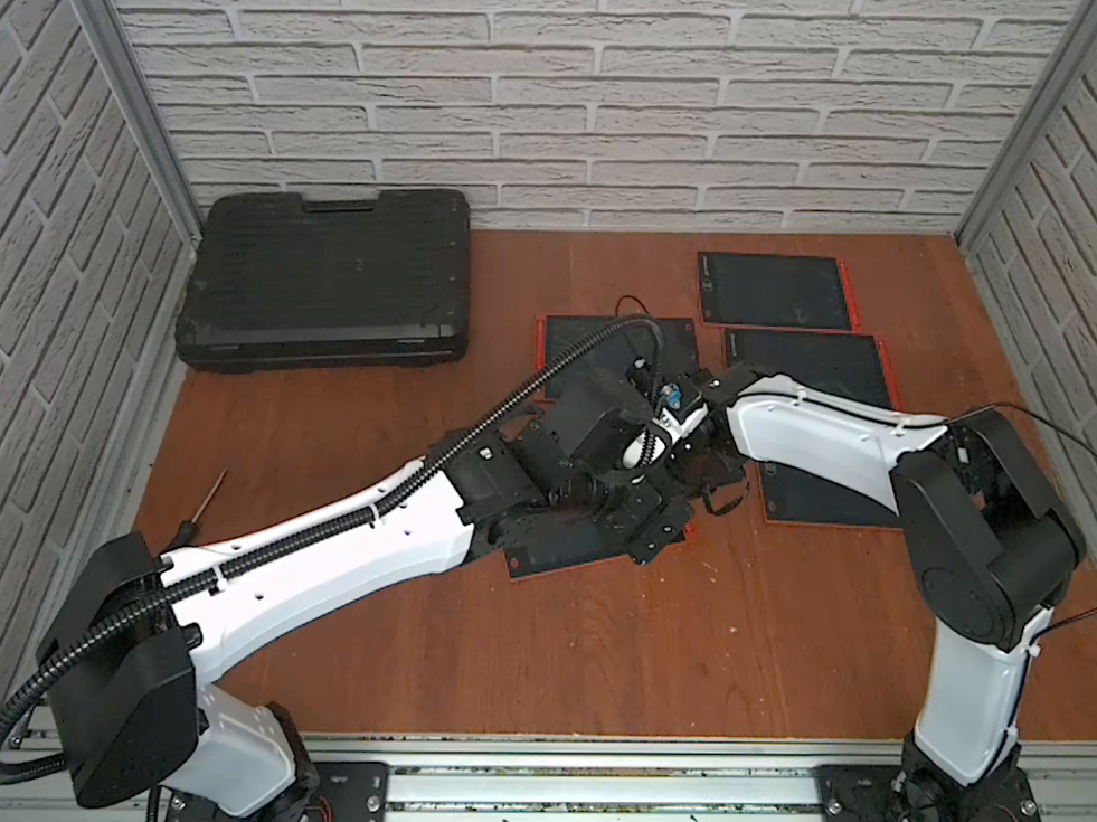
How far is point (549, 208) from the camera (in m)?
1.237
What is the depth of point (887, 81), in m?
1.075
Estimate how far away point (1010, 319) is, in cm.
117.7
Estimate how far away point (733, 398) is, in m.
0.687
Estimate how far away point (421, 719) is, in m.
0.808
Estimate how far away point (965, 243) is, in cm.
124.8
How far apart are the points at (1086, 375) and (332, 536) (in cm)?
96.2
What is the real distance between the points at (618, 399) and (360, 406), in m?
0.560
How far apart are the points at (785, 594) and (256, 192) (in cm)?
90.5
